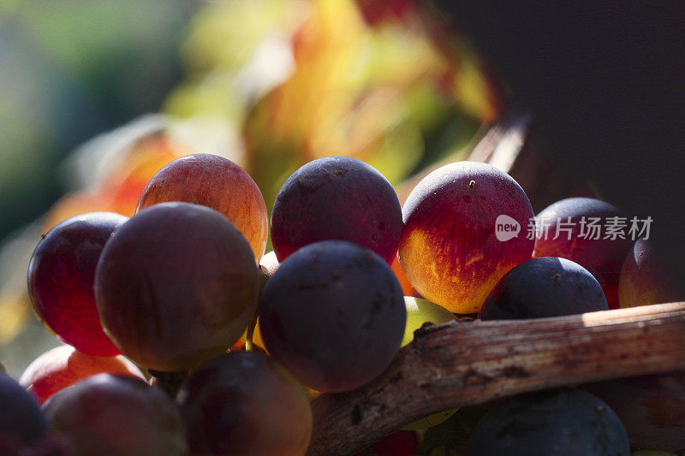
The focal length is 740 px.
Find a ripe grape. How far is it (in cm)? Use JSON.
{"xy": [175, 287], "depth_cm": 7.6}
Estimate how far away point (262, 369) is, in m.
0.080
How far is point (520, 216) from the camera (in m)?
0.100
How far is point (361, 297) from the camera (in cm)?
7.9
